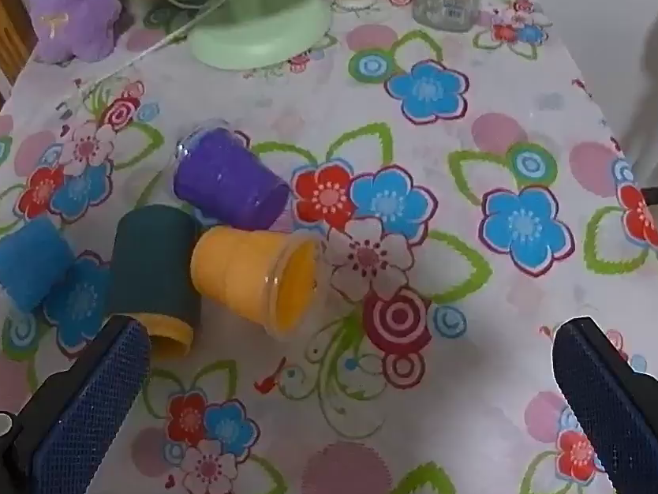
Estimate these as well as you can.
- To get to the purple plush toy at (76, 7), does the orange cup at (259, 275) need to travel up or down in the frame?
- up
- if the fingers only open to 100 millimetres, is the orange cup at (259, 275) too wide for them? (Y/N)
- N
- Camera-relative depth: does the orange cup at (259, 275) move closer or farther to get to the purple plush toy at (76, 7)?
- farther
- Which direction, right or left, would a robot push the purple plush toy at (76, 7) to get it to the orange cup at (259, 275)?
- right
